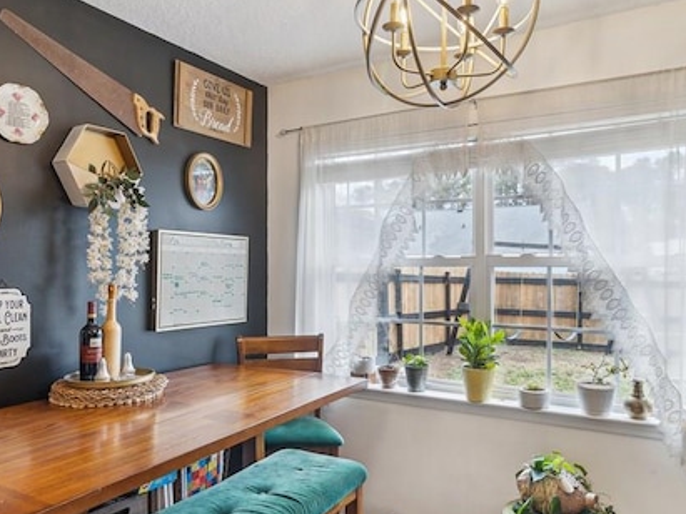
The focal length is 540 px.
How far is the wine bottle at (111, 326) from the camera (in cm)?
202.5
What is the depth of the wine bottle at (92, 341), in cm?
194.6
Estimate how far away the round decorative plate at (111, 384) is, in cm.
193.6
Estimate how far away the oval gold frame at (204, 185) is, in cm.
277.1
